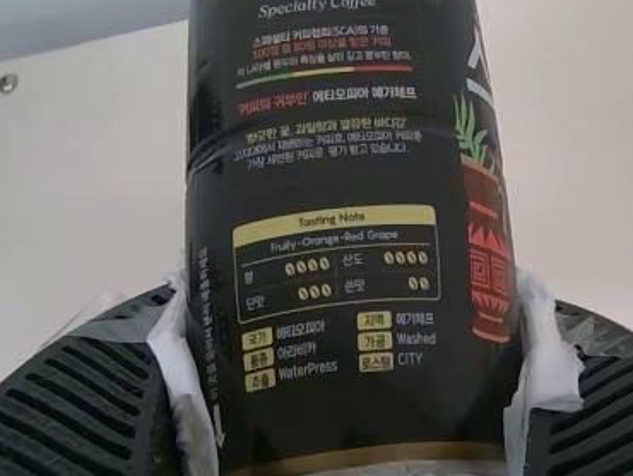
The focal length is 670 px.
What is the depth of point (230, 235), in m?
0.103
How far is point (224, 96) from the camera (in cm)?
10.8
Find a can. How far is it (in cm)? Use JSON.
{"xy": [353, 310], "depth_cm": 9.7}
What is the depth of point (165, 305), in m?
0.109
